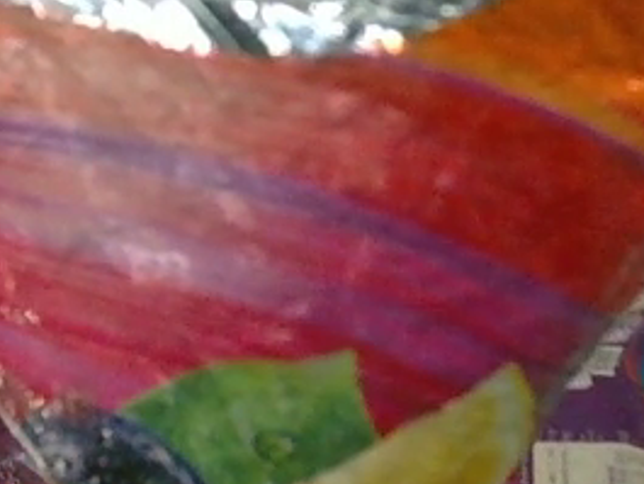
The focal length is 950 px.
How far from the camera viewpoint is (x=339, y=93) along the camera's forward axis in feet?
0.153

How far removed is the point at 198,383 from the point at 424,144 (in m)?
0.017

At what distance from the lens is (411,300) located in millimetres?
50

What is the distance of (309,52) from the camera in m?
0.046

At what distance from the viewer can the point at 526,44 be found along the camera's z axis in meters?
0.047

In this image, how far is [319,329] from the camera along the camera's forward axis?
1.98 inches

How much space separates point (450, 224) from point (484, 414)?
1.2 centimetres

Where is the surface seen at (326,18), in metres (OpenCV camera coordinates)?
(0.000, -0.011, 0.046)

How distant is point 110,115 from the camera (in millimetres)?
48

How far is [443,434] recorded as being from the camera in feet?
0.177

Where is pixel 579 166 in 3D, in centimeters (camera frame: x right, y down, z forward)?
(1.3, -0.4, 5.0)

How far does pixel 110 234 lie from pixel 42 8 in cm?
1.2

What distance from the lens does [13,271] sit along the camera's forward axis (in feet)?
0.171

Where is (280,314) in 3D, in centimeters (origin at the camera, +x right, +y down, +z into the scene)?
(-0.2, 0.4, 5.0)

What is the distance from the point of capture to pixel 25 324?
0.053m
